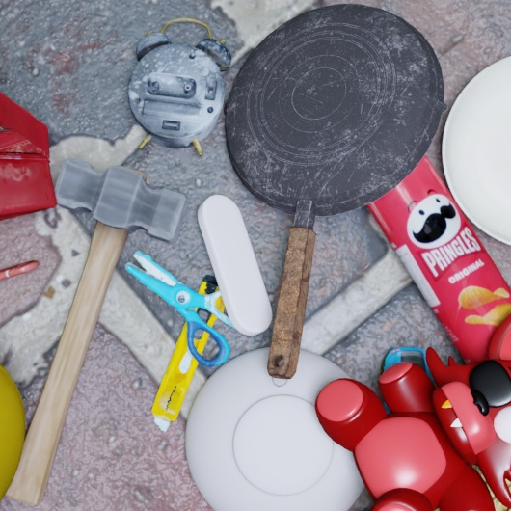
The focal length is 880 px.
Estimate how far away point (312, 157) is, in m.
0.753
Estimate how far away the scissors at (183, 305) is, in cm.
80.6
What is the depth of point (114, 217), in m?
0.798
